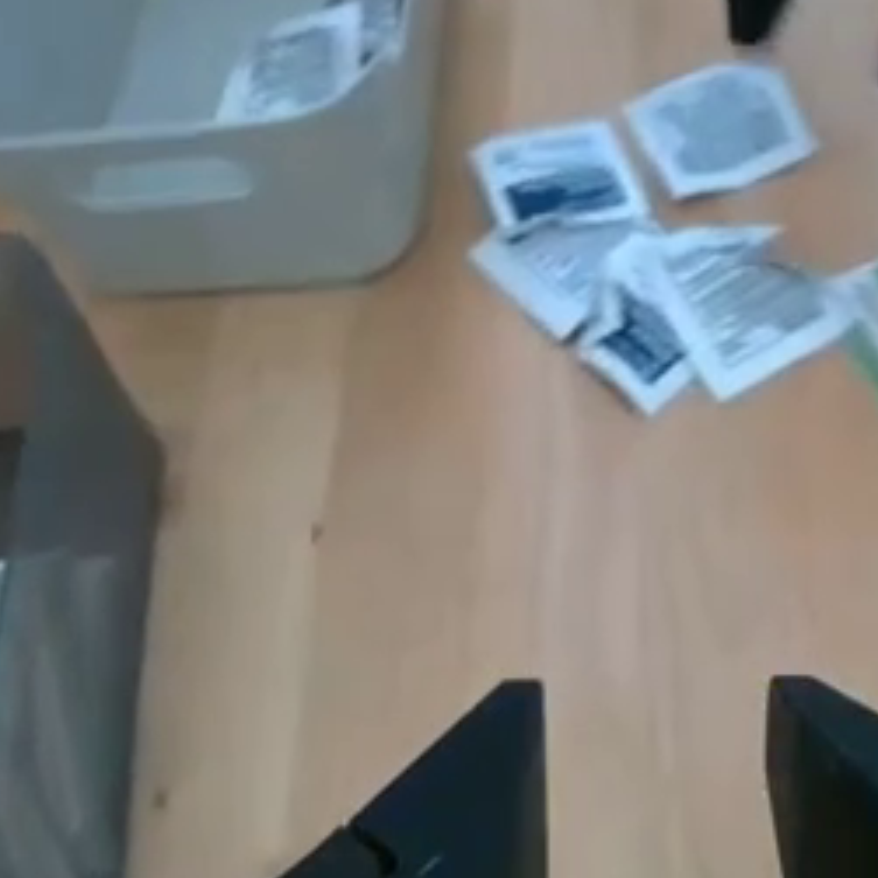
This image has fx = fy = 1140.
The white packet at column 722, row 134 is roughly 5.3 centimeters across.
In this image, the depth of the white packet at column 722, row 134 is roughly 37.9 centimeters.
